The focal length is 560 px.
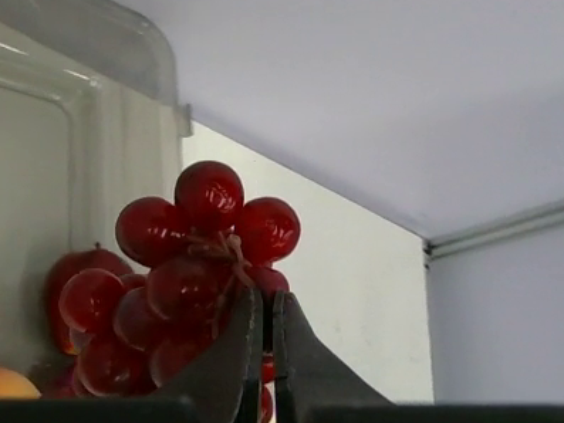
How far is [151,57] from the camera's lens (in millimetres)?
540

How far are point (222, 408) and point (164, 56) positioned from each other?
0.511m

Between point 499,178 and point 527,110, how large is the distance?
164 millimetres

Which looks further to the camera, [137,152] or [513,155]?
[513,155]

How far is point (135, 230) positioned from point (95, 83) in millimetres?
453

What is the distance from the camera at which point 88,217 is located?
52.8 centimetres

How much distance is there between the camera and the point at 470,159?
2.432 feet

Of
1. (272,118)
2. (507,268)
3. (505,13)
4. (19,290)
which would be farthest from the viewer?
(507,268)

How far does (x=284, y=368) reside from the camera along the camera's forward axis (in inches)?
3.57

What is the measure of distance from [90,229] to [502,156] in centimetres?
52.6

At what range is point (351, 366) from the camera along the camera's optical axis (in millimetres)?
729

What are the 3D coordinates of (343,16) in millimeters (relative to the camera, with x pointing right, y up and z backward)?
(57, 181, -521)

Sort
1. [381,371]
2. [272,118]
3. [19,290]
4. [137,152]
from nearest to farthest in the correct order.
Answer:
[19,290] → [137,152] → [272,118] → [381,371]

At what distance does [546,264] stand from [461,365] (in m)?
0.215

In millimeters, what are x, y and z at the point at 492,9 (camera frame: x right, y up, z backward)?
(190, 183, -506)

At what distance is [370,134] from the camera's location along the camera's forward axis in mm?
694

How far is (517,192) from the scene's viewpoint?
0.822 metres

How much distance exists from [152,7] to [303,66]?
16.1 centimetres

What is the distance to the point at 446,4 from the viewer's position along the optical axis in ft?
1.655

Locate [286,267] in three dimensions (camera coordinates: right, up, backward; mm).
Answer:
(5, -71, -698)

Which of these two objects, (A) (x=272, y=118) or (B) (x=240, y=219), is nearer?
(B) (x=240, y=219)

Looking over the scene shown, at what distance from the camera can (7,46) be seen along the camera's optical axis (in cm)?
51.5
